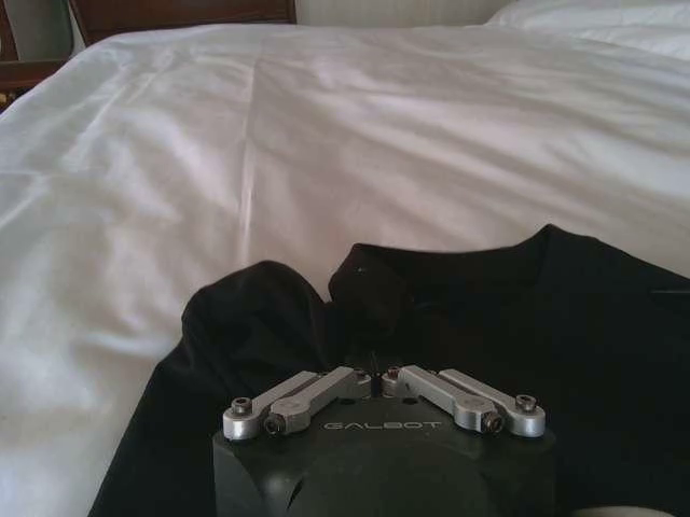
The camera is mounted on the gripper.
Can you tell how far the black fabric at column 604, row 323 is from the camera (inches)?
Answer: Approx. 9.3 in.
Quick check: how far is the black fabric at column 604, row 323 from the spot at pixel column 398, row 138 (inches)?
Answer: Approx. 11.5 in.
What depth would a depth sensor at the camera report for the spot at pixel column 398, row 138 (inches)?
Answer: Approx. 18.0 in.
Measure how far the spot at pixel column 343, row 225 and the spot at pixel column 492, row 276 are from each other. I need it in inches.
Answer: Approx. 4.4 in.
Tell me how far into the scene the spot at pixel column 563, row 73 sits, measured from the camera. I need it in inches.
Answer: Approx. 24.0 in.
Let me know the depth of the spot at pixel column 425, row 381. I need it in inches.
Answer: Approx. 6.0 in.
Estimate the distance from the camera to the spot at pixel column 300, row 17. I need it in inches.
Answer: Approx. 107.7 in.
